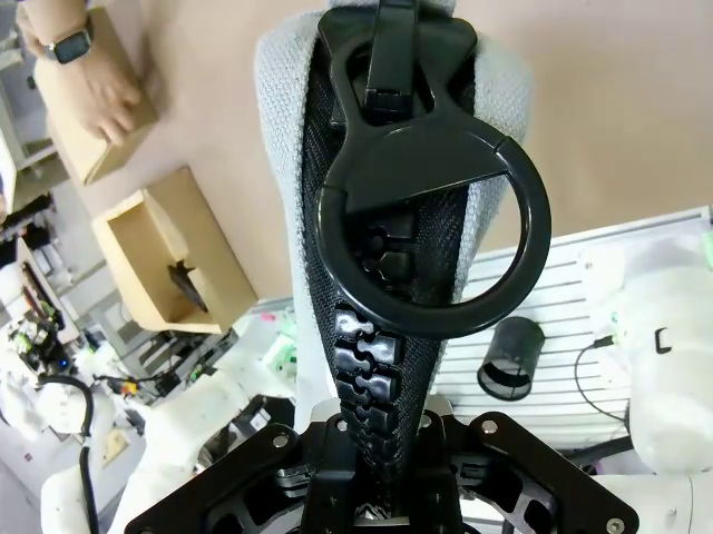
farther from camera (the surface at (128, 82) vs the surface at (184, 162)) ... the surface at (184, 162)
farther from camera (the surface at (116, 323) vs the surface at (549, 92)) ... the surface at (116, 323)
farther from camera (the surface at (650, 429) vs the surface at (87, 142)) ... the surface at (87, 142)
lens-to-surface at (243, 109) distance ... 436 mm
